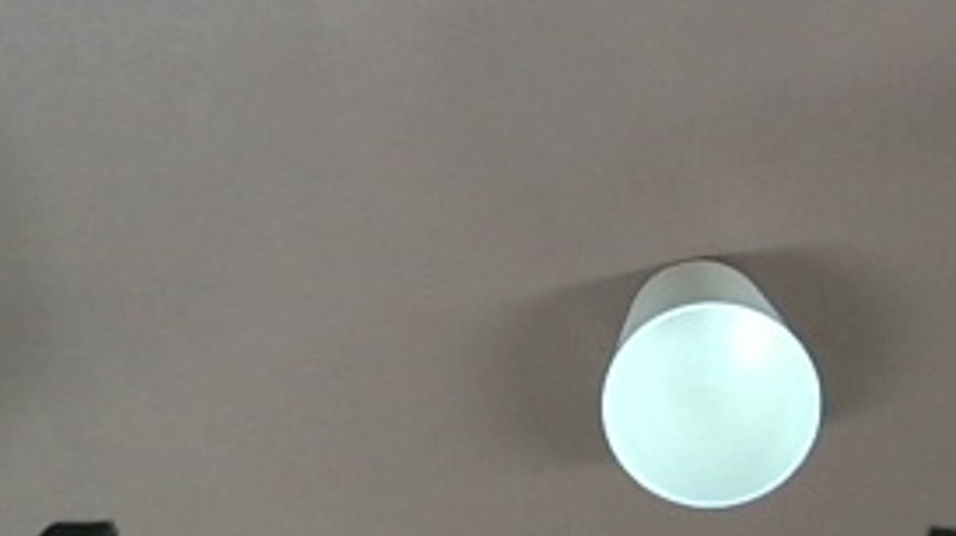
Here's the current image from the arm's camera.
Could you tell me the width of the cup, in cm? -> approximately 8.0 centimeters
